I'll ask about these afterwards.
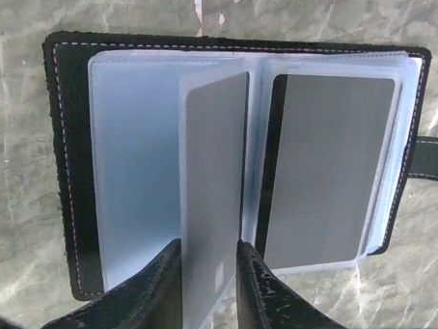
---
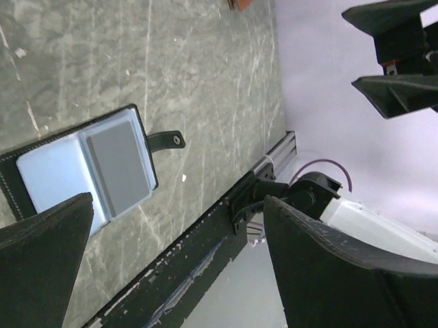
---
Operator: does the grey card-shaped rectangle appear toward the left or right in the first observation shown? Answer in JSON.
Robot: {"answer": "right"}
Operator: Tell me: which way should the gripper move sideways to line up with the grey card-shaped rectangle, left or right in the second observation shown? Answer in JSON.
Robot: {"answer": "left"}
